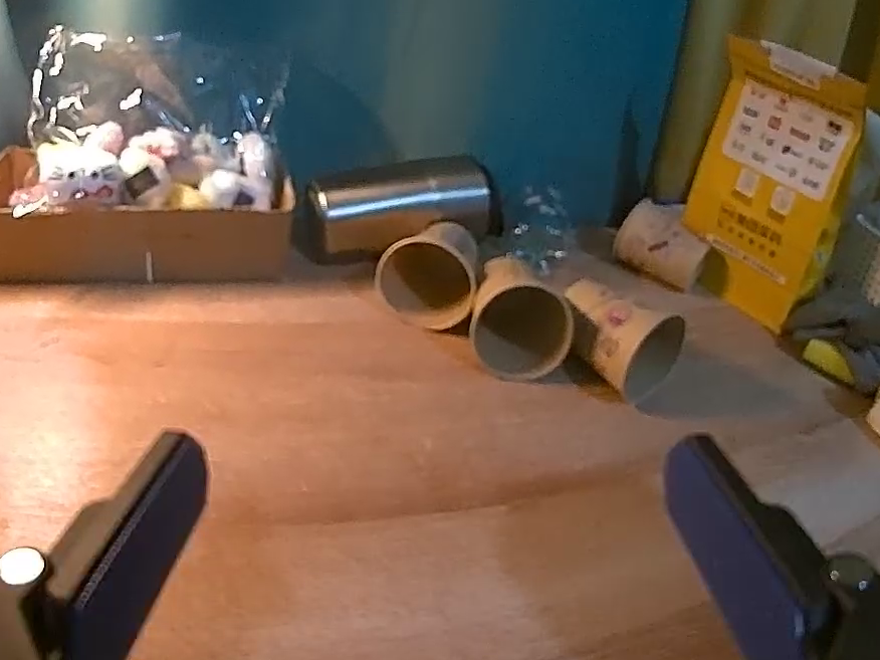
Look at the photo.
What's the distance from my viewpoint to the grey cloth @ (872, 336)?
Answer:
44.5 cm
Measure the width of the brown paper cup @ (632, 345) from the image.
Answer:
5.5 cm
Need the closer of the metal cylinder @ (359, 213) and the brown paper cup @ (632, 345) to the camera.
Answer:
the brown paper cup
